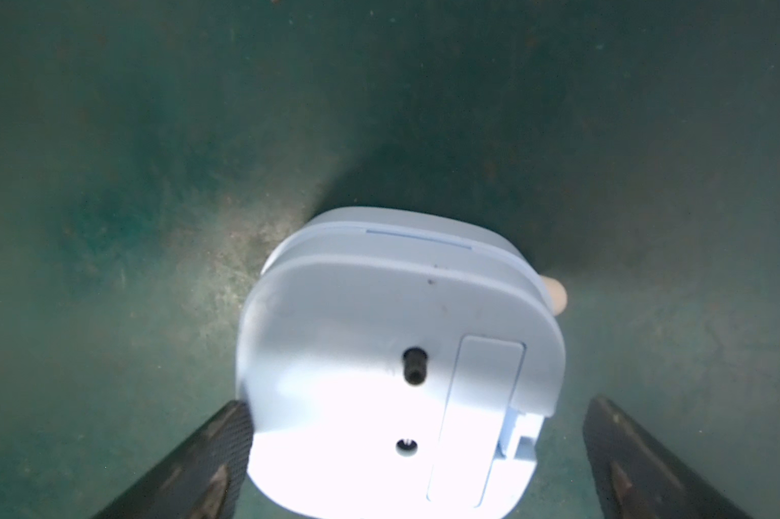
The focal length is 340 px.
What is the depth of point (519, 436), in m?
0.101
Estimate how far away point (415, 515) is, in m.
0.107
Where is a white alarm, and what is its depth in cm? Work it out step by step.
Position in the image: (400, 348)
Endpoints: (237, 347), (558, 394)
Size in pixels = sqrt((558 - 237)^2 + (394 - 347)^2) = 324 px
Physical size ≈ 8.7 cm
Depth = focal length * physical size / size in pixels = 340 * 8.7 / 324 = 9.1 cm
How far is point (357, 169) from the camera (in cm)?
11.8
